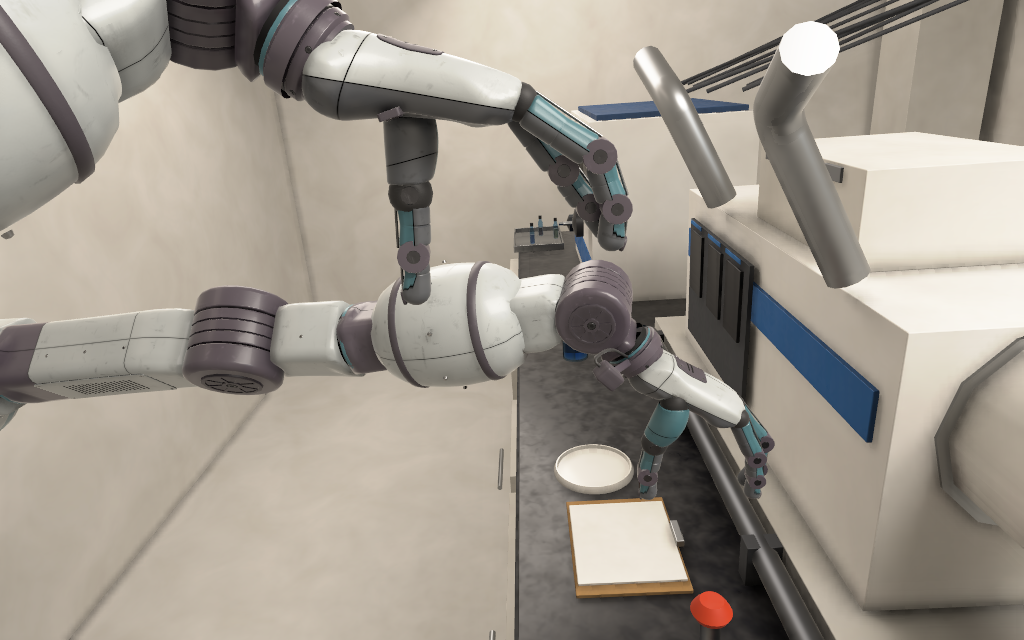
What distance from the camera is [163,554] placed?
257.4 centimetres

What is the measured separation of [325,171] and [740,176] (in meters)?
3.081

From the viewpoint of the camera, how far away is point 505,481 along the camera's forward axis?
2882 millimetres

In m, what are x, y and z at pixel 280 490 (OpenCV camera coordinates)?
(-1.062, 0.782, 2.935)

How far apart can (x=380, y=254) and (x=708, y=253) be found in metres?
3.471

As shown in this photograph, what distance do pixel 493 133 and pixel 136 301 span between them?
2530mm

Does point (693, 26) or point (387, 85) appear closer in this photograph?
point (387, 85)

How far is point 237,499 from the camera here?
2892 millimetres

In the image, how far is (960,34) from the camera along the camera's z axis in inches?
144.32

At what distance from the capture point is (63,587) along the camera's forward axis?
2.181 metres

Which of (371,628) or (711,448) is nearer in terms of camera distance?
(711,448)

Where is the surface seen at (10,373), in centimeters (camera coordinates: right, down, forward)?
(-63.8, 6.8, 81.4)

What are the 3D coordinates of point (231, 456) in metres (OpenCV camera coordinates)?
(-1.423, 0.692, 3.244)

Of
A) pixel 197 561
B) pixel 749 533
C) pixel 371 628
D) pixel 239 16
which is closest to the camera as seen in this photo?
pixel 239 16

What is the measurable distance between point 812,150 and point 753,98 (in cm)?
388.1

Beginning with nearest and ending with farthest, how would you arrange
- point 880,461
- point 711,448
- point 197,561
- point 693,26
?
1. point 880,461
2. point 711,448
3. point 197,561
4. point 693,26

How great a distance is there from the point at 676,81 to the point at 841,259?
2.213ft

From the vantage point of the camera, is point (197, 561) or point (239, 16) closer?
point (239, 16)

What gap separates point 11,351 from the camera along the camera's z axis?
0.828 m

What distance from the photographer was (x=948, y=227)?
97.4 centimetres

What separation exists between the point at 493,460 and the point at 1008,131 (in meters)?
3.564

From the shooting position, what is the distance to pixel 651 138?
227.2 cm

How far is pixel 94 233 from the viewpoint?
96.13 inches
